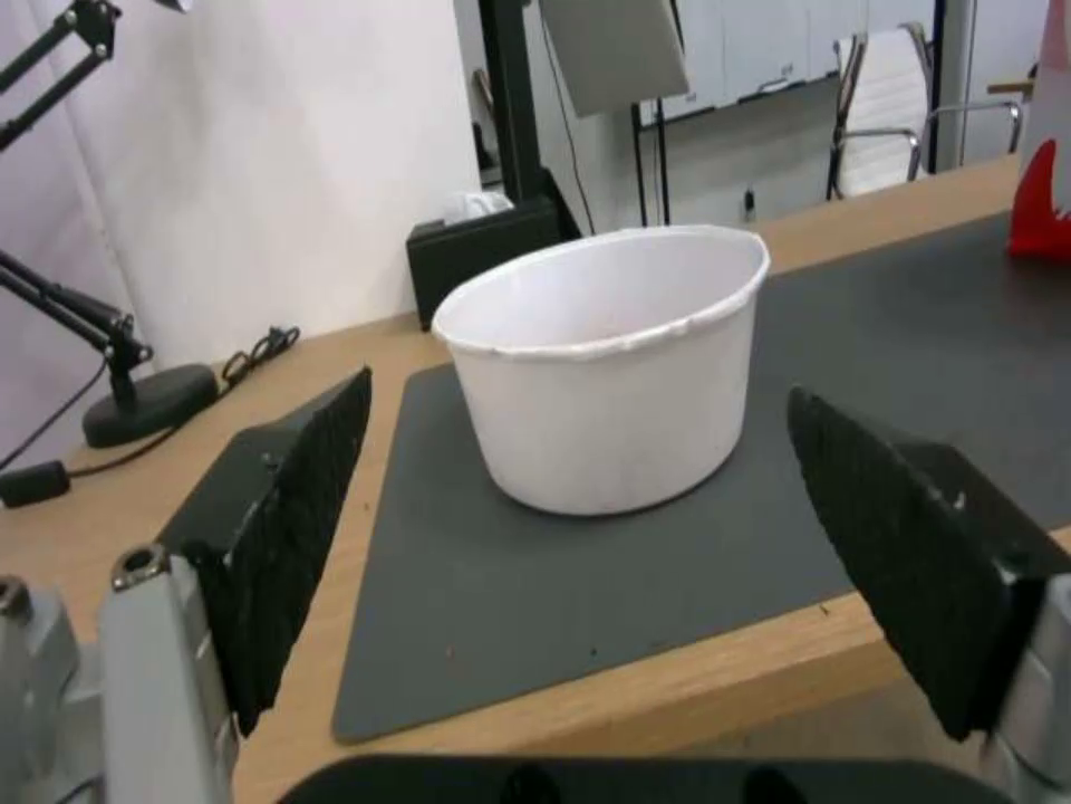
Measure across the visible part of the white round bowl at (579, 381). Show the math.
Physical size ≈ 17.1 cm
Edges: (470, 410), (751, 337)
Size in pixels = sqrt((751 - 470)^2 + (410 - 337)^2) = 290 px
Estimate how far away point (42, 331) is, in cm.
76.2
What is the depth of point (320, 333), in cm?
83.8
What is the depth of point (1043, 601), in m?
0.068
